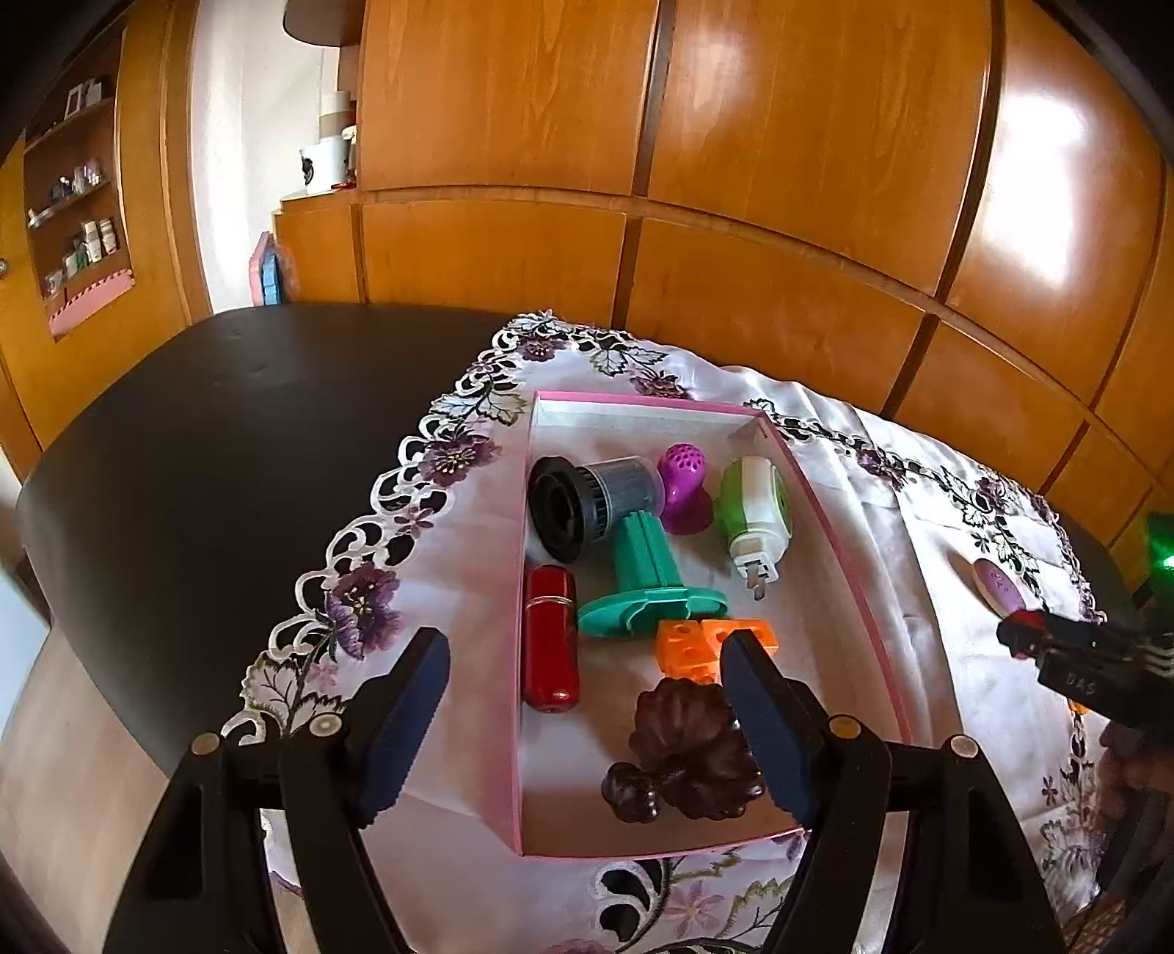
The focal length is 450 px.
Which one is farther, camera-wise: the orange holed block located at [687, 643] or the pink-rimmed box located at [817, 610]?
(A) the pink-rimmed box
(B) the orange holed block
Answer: (A) the pink-rimmed box
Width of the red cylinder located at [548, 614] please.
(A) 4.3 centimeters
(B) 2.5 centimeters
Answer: (B) 2.5 centimeters
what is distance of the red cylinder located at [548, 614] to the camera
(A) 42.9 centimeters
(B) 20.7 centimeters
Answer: (B) 20.7 centimeters
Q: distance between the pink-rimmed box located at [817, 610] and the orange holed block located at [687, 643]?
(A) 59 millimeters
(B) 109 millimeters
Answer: (B) 109 millimeters
